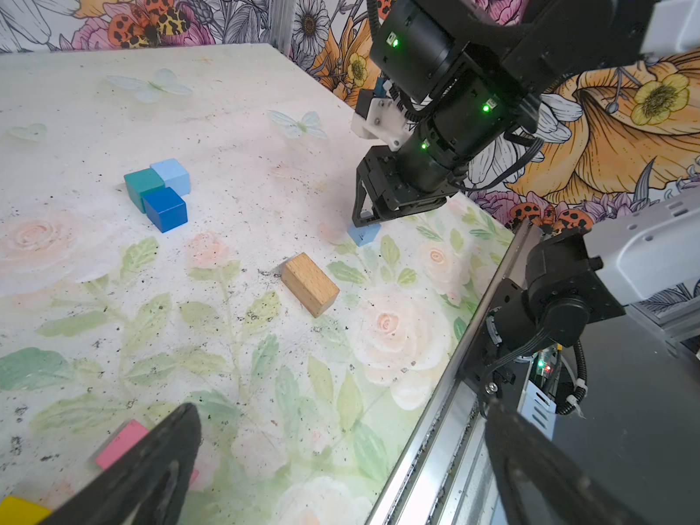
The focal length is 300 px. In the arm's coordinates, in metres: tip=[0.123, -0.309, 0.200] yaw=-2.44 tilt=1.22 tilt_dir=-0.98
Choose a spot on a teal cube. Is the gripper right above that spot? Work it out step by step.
Teal cube: pixel (143, 183)
Where the gripper would land: (266, 491)
Gap right in the picture ≈ -0.180 m
Gap up in the picture ≈ 0.246 m
Picture right, in the arm's axes = (cos(yaw), sin(yaw)) = (cos(-2.44), sin(-2.44)) = (-0.764, -0.645)
Picture up, in the arm's axes = (-sin(yaw), cos(yaw)) = (0.645, -0.764)
Move = gap right * picture right + gap up * picture up = -0.180 * (-0.764, -0.645) + 0.246 * (0.645, -0.764) = (0.296, -0.072) m
Goal = tip + move = (0.123, -0.309) + (0.296, -0.072) = (0.419, -0.381) m
Length of the move = sqrt(0.296^2 + (-0.072)^2) = 0.305 m
Lined up (within 0.02 m)? 0.305 >= 0.02, so no
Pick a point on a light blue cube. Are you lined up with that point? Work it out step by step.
Light blue cube: pixel (365, 234)
Where the gripper would land: (266, 491)
Gap right in the picture ≈ 0.083 m
Gap up in the picture ≈ 0.257 m
Picture right, in the arm's axes = (cos(yaw), sin(yaw)) = (cos(-2.44), sin(-2.44)) = (-0.764, -0.645)
Picture up, in the arm's axes = (-sin(yaw), cos(yaw)) = (0.645, -0.764)
Move = gap right * picture right + gap up * picture up = 0.083 * (-0.764, -0.645) + 0.257 * (0.645, -0.764) = (0.102, -0.250) m
Goal = tip + move = (0.123, -0.309) + (0.102, -0.250) = (0.225, -0.559) m
Length of the move = sqrt(0.102^2 + (-0.250)^2) = 0.270 m
Lined up (within 0.02 m)? 0.270 >= 0.02, so no
